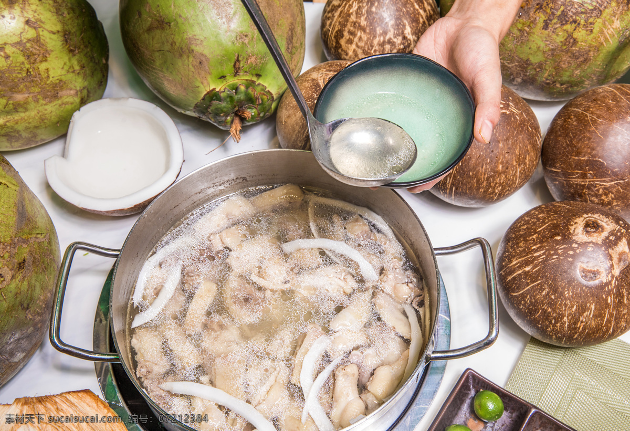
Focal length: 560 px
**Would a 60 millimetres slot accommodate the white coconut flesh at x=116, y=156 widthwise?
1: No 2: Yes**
1

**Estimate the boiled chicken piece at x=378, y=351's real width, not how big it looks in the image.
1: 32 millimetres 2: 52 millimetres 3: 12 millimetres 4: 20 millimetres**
1

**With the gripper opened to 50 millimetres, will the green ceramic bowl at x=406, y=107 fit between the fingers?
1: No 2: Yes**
1

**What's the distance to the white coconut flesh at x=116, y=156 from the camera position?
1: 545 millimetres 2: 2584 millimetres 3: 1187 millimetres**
1

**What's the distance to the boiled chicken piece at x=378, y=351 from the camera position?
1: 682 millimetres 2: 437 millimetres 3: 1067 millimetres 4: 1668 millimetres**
2

